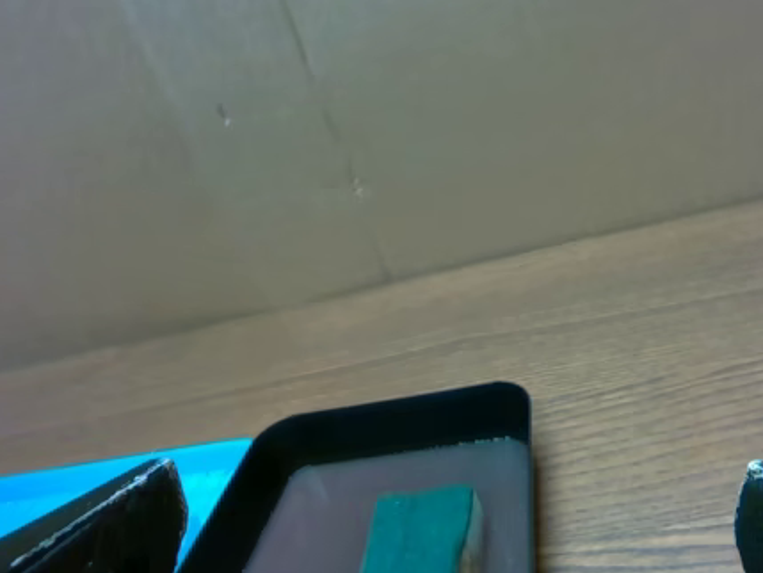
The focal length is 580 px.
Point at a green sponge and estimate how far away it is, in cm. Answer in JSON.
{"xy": [424, 538], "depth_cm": 28.9}
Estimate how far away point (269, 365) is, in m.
0.559
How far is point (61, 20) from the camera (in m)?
0.545
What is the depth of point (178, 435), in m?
0.492
